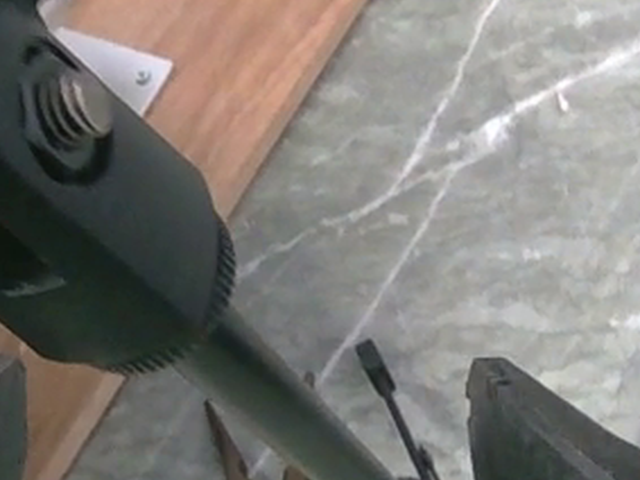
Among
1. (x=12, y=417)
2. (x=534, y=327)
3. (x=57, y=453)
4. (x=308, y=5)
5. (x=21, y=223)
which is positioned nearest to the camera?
(x=21, y=223)

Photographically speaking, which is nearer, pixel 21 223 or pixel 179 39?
pixel 21 223

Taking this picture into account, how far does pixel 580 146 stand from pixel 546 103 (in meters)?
0.027

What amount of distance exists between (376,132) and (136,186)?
0.359 meters

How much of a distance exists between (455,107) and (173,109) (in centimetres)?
13.4

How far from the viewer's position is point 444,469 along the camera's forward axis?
0.360 metres

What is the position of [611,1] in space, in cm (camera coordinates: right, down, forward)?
(12.7, -10.4, 43.3)

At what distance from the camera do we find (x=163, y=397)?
1.341 feet

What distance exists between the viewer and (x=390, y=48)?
1.503ft

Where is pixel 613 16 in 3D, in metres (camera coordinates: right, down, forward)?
(0.126, -0.096, 0.428)

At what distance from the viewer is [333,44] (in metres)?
0.462

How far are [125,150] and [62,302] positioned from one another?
0.047 feet

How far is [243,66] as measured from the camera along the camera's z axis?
0.466 m

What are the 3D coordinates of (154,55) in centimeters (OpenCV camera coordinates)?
(-8.2, -9.2, 48.6)

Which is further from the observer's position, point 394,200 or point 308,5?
point 308,5

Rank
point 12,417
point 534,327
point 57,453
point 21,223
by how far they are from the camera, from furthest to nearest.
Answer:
point 57,453 → point 534,327 → point 12,417 → point 21,223

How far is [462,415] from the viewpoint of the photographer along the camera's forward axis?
367mm

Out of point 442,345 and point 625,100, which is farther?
point 625,100

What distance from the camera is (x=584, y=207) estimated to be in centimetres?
39.1

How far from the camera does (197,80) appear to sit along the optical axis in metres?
0.471

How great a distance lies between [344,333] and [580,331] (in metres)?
0.091

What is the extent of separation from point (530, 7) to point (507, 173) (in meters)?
0.086

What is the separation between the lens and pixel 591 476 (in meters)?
0.094
